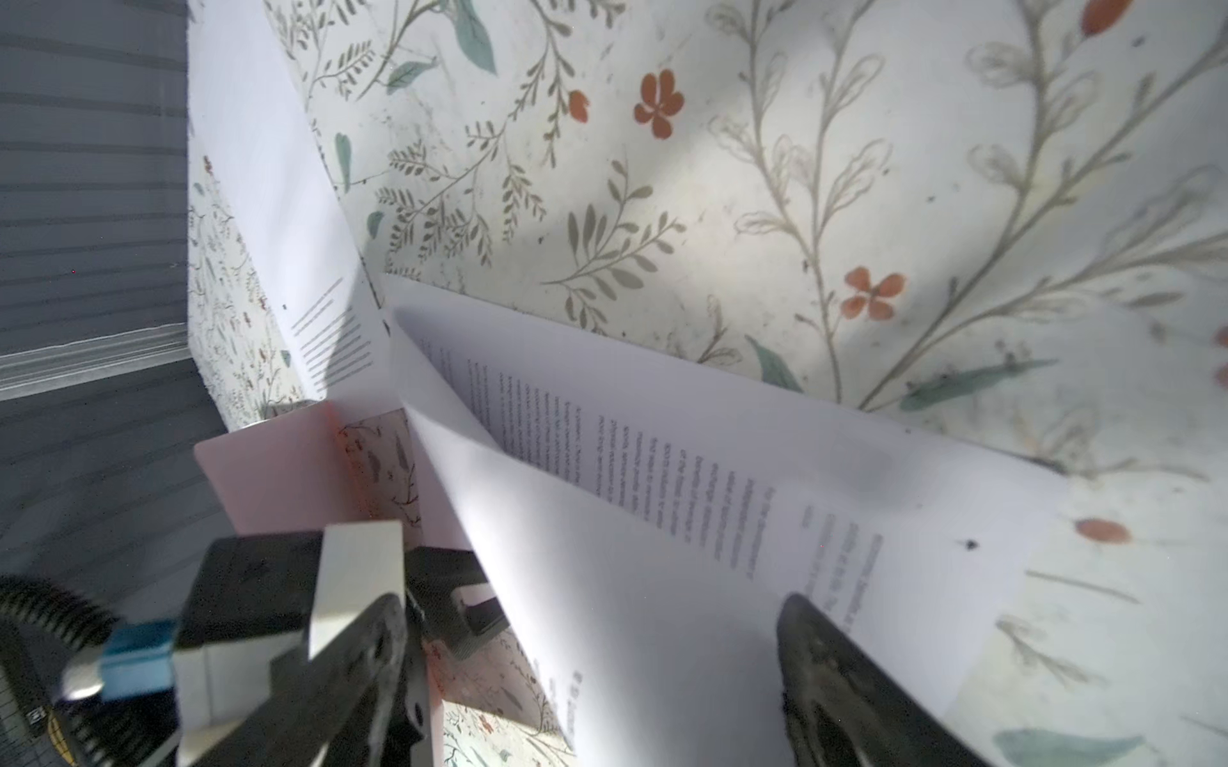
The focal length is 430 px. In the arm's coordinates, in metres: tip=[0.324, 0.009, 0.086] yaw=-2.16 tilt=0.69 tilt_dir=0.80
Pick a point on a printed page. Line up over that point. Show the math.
Printed page: pixel (833, 504)
Going straight down, the gripper lands at: (727, 462)
Error right in the picture: about 0.034 m
Error up in the picture: about -0.001 m
Picture right, in the arm's axes = (cos(yaw), sin(yaw)) = (cos(-2.16), sin(-2.16)) = (-0.556, -0.831)
Picture up, in the arm's axes = (-sin(yaw), cos(yaw)) = (0.831, -0.556)
Move = error right * picture right + error up * picture up = 0.034 * (-0.556, -0.831) + (-0.001) * (0.831, -0.556) = (-0.020, -0.028) m
Target = tip + move = (0.324, 0.009) + (-0.020, -0.028) = (0.304, -0.019) m
Distance to move = sqrt((-0.020)^2 + (-0.028)^2) = 0.034 m
Lined up already (within 0.02 m)? 0.034 >= 0.02, so no
